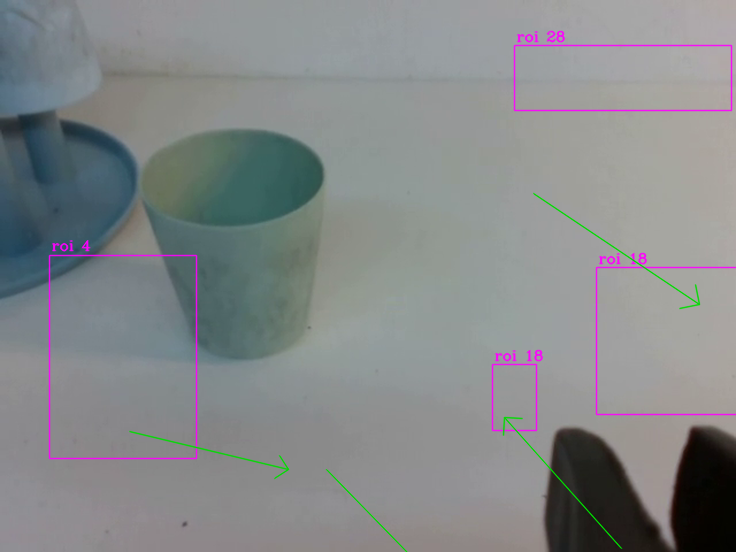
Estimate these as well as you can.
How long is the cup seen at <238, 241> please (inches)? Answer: Around 4.2 inches, longest side.
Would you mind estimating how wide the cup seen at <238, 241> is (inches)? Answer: That'd be about 2.7 inches.
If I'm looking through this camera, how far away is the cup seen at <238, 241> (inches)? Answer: 10.7 inches or so.
